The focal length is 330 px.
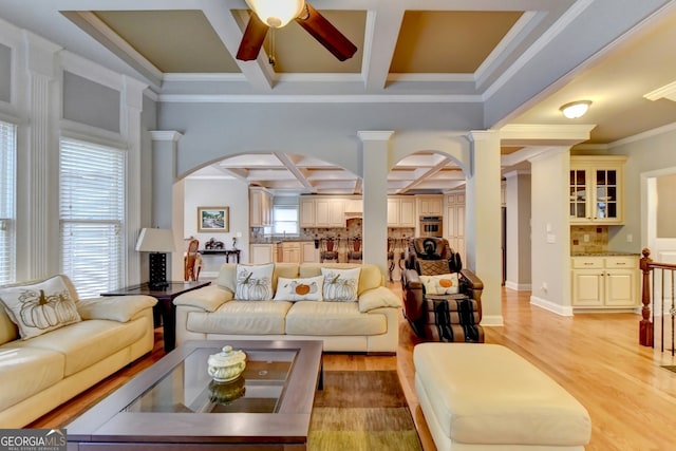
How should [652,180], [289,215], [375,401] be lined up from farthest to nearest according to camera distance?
[289,215], [652,180], [375,401]

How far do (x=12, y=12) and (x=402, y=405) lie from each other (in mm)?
4256

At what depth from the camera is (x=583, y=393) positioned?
2.55 meters

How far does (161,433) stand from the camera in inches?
54.1

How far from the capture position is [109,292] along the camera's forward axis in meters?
3.57

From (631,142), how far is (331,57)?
4.96 meters

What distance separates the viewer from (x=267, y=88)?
156 inches

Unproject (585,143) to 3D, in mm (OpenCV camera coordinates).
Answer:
(4094, -1362, 5512)

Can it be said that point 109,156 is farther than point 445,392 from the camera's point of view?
Yes

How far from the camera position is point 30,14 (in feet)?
8.73

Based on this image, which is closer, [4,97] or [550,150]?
[4,97]

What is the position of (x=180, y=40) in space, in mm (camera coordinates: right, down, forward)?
(-1515, -1774, 3199)

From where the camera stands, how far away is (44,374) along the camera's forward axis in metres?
2.08

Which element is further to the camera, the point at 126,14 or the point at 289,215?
the point at 289,215

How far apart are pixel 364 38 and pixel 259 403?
9.96 feet

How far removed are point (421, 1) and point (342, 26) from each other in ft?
2.60

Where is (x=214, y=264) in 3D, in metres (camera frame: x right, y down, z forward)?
(-3.08, 0.98, 8.34)

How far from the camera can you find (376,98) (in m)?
4.19

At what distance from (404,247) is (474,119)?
236 inches

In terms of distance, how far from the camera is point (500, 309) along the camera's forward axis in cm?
418

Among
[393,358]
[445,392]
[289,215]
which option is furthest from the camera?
[289,215]

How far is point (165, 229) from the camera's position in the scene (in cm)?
392

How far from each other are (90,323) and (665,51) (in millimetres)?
5232
